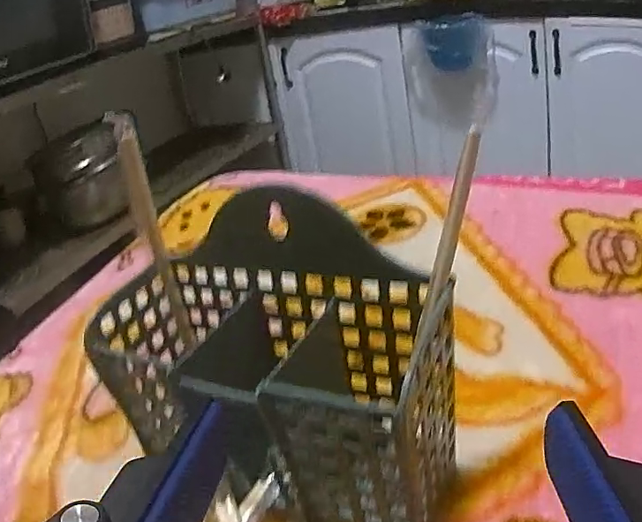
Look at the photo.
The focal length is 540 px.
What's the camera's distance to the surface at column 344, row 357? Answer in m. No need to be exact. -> Maybe 0.28 m.
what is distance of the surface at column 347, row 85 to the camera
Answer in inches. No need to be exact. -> Depth: 63 in.
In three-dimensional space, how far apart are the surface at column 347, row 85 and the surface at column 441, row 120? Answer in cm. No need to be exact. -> 31 cm
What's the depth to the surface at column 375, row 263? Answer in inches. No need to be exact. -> Estimated at 10 in.
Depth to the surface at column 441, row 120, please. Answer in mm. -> The surface at column 441, row 120 sits about 1536 mm away.
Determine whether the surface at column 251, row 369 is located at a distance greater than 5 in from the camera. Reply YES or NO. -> YES
